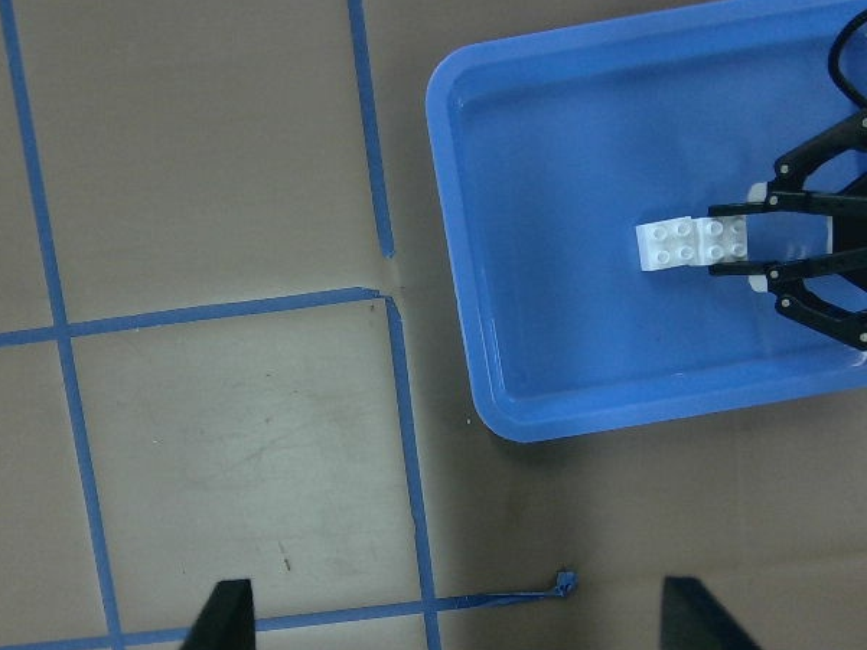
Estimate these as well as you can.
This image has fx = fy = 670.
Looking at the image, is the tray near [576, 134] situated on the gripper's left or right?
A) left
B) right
B)
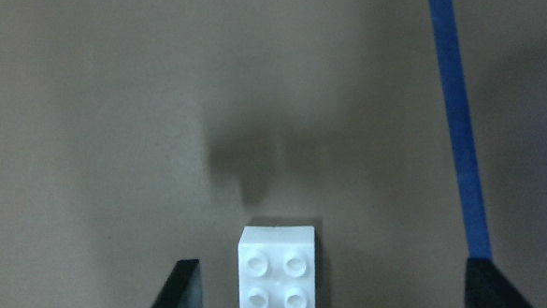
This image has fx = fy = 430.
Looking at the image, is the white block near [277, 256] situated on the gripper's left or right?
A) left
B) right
A)
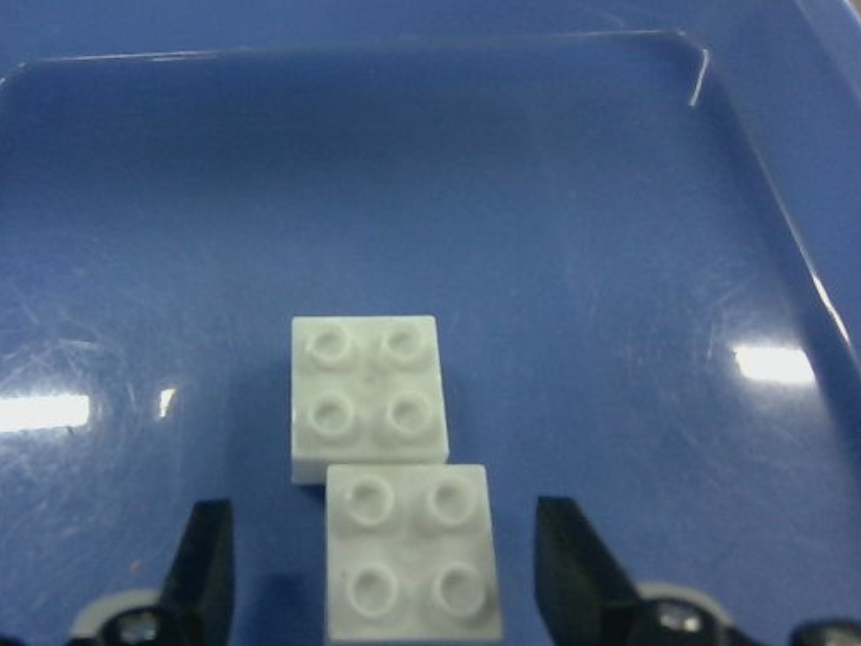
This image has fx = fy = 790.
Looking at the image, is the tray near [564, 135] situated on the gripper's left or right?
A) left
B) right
B)
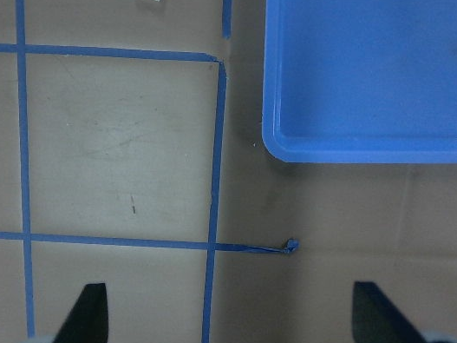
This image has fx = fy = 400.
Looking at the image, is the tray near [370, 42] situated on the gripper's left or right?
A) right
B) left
A)
